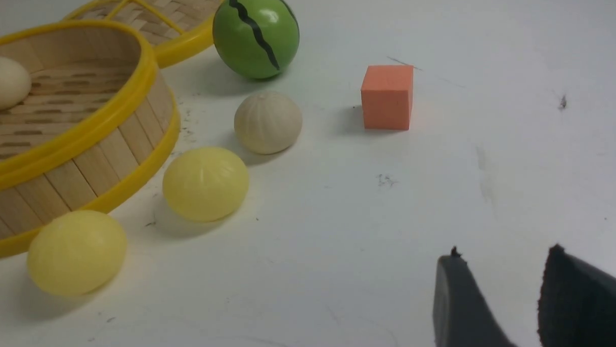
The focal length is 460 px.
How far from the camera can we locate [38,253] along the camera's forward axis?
0.258 metres

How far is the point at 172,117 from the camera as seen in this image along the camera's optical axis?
368 millimetres

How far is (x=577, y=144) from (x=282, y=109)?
197 millimetres

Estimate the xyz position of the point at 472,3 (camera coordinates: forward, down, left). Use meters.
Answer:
(0.459, -0.170, -0.164)

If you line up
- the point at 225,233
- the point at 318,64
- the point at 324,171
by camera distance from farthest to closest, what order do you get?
the point at 318,64
the point at 324,171
the point at 225,233

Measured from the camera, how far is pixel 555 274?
0.324 ft

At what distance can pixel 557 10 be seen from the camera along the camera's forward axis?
1.378 ft

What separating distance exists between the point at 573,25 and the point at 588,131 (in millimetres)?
148

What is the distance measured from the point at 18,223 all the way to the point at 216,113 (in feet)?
0.540

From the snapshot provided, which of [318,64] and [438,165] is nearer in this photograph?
[438,165]

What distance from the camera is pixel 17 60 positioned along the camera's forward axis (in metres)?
0.425

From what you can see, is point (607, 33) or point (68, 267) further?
point (607, 33)

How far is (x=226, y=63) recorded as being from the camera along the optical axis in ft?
1.303

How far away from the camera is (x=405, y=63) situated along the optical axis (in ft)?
1.310

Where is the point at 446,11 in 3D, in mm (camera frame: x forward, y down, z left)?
(455, -160, -137)

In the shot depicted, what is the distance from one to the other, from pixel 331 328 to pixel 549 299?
14.4cm

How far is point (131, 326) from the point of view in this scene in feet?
0.832

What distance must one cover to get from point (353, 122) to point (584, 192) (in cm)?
16.1

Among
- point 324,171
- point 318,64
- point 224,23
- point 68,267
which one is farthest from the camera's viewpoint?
point 318,64

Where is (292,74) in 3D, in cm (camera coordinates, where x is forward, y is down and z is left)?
(41.9, -9.0, 1.4)

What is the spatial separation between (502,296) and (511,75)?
0.202 metres

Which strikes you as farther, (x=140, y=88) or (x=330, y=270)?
(x=140, y=88)

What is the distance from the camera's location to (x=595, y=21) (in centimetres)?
39.7
